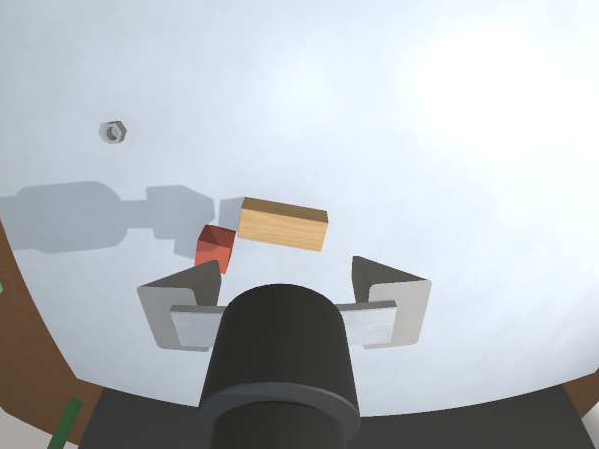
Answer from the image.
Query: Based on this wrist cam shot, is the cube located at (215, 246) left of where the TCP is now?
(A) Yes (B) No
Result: A
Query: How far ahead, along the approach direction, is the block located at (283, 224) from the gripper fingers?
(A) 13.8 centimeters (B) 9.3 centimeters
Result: B
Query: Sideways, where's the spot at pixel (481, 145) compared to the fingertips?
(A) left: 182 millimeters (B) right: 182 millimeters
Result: B
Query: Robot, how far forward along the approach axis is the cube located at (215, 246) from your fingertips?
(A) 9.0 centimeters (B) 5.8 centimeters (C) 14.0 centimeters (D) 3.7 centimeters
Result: A
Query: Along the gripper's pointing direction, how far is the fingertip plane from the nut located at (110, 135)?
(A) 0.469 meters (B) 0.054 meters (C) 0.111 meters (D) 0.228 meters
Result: C
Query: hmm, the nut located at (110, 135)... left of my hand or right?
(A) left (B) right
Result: A
